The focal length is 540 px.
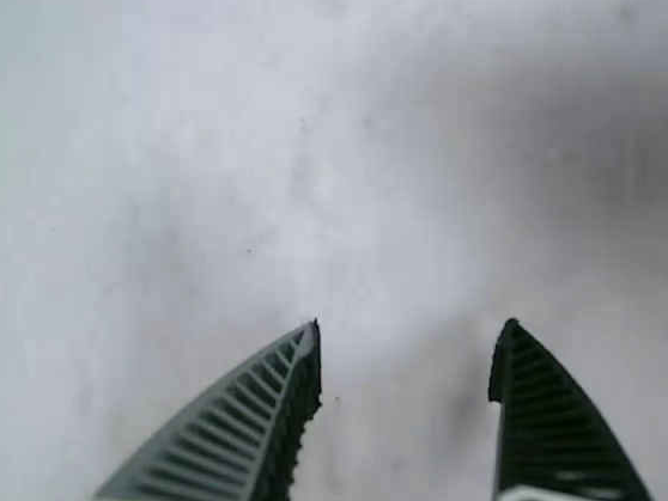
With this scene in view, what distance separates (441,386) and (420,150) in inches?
2.56

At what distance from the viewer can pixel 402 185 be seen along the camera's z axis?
6.11 inches

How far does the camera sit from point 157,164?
7.54 inches

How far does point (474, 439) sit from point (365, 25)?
4.90 inches

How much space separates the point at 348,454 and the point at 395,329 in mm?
36

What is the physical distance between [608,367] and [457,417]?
0.038 meters

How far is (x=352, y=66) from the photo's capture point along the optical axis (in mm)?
168

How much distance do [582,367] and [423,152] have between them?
70 millimetres

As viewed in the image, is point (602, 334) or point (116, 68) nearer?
point (602, 334)

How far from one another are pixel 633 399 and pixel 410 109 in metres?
0.096

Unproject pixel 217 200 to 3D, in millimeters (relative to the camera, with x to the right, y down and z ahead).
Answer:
(-38, -17, 180)

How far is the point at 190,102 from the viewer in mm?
190

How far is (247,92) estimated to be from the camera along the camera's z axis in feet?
0.595

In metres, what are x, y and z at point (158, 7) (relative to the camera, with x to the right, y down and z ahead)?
(-0.065, -0.090, 0.203)

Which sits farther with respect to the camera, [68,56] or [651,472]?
[68,56]

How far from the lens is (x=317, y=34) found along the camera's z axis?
174 millimetres

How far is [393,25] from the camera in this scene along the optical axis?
6.47 inches

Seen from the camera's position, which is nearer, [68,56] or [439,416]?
[439,416]

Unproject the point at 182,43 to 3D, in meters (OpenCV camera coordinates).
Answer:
(-0.054, -0.075, 0.197)

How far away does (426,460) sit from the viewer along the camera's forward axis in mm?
140

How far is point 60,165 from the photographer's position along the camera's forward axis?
0.209 m
